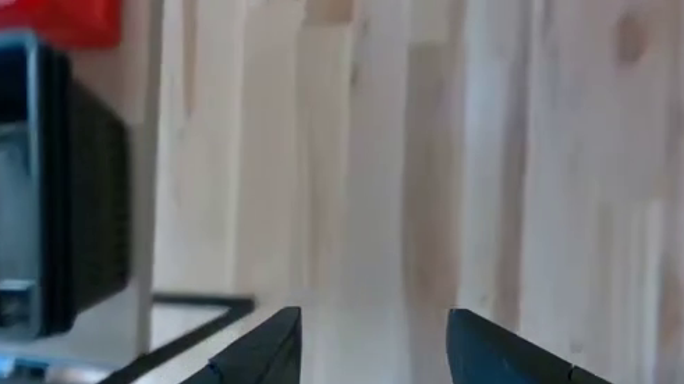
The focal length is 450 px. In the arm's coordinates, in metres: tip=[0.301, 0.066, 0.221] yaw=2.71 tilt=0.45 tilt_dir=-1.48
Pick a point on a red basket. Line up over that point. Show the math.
Red basket: at (77, 22)
Spot straight below the gripper: (431, 289)
Error right in the picture ~ -0.148 m
Error up in the picture ~ 0.129 m
Picture right, in the arm's axes = (cos(yaw), sin(yaw)) = (cos(2.71), sin(2.71)) = (-0.908, 0.418)
Picture up, in the arm's axes = (-sin(yaw), cos(yaw)) = (-0.418, -0.908)
Move = error right * picture right + error up * picture up = -0.148 * (-0.908, 0.418) + 0.129 * (-0.418, -0.908) = (0.080, -0.179) m
Target = tip + move = (0.301, 0.066) + (0.080, -0.179) = (0.381, -0.113) m
Length of the move = sqrt(0.080**2 + (-0.179)**2) = 0.196 m
Lined up to begin with (within 0.02 m)? 0.196 >= 0.02, so no
